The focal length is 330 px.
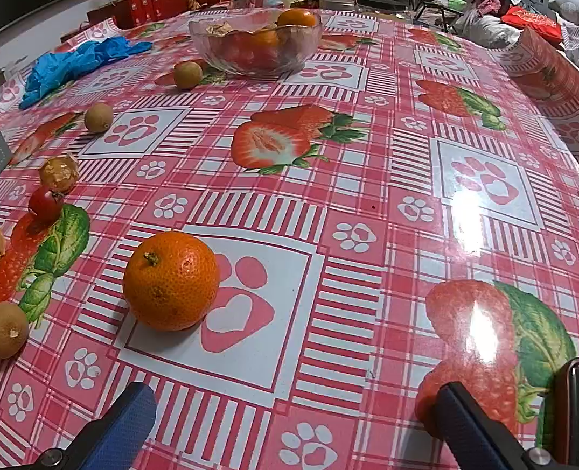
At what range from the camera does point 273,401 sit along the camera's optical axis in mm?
104

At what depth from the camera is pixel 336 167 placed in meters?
0.187

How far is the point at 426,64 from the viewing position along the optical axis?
32.5 centimetres

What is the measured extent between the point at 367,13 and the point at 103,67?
0.499 meters

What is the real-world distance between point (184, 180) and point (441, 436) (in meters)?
0.179

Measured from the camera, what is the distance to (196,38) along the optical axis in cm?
26.6

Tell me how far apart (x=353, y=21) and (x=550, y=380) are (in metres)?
0.538

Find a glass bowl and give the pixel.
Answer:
(254, 43)

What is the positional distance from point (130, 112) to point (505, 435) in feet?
1.055

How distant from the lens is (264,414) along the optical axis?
0.330ft

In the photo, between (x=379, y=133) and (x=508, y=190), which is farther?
(x=379, y=133)

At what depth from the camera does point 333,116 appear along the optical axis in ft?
0.741

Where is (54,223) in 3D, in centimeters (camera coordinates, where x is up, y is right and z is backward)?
(1.4, -14.6, -17.0)

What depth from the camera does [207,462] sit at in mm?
89

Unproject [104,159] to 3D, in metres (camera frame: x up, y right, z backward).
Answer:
(0.059, -0.131, -0.207)

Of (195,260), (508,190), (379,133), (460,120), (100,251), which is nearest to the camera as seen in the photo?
(195,260)

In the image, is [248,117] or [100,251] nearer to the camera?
[100,251]

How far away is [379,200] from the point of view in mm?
169
